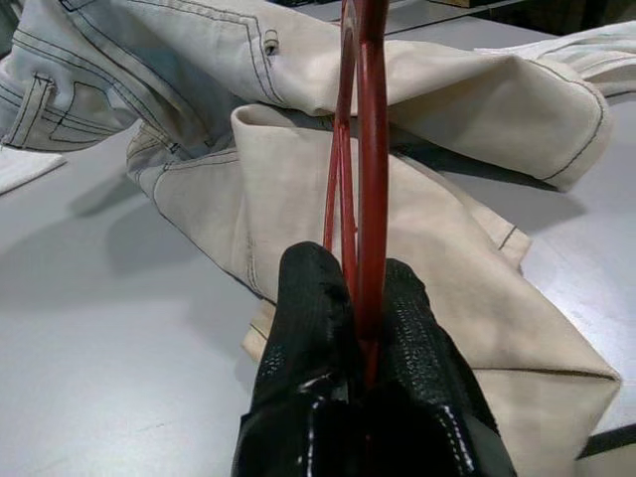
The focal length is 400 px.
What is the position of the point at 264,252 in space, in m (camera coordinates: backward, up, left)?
(-0.198, -0.009, 0.025)

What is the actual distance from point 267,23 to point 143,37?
8.5 cm

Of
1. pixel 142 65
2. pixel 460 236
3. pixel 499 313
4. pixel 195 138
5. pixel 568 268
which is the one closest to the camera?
pixel 499 313

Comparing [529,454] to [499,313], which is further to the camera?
[499,313]

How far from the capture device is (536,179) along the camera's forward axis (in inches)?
10.78

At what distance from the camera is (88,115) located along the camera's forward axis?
28.0 centimetres

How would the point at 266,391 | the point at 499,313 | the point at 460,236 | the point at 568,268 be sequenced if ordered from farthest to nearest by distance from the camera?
the point at 568,268, the point at 460,236, the point at 499,313, the point at 266,391

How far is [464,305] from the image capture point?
15.2cm

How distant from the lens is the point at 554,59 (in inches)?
14.12

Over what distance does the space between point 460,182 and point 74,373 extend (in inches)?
10.35

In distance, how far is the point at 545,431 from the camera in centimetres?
12.5

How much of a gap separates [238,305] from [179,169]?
134 millimetres

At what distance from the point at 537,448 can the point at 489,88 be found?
0.642 ft

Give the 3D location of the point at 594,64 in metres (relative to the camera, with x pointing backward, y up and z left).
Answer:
(-0.346, 0.146, -0.240)

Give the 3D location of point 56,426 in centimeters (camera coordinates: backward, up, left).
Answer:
(-19.0, -9.0, 12.1)

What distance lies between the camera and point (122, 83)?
0.279 meters

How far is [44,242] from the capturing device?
33.4cm

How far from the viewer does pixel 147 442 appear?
0.573 ft

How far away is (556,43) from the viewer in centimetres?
39.4

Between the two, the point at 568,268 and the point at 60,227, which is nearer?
the point at 568,268

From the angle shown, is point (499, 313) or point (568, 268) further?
point (568, 268)

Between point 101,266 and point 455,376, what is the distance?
0.942 feet

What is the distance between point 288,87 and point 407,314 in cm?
17.8
